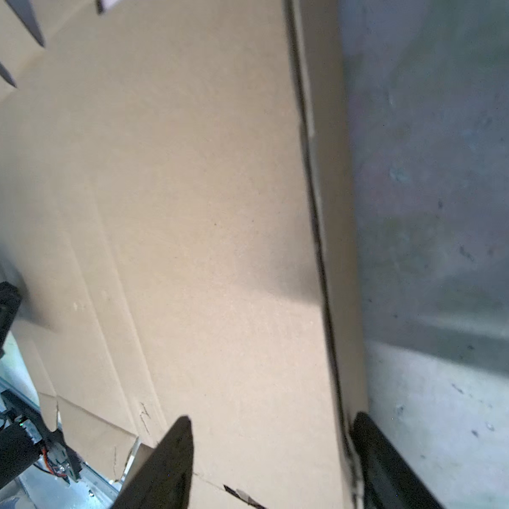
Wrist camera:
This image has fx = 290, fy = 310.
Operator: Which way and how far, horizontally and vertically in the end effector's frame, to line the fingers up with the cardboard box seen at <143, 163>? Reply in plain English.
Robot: In gripper coordinates, pointing the fingers straight at the cardboard box seen at <143, 163> calls for a shift of 5.7 centimetres to the left and 6.7 centimetres up.
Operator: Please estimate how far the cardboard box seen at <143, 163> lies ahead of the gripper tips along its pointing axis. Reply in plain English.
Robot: Along the gripper's pointing direction, the cardboard box seen at <143, 163> lies ahead of the fingertips by 8.1 centimetres.
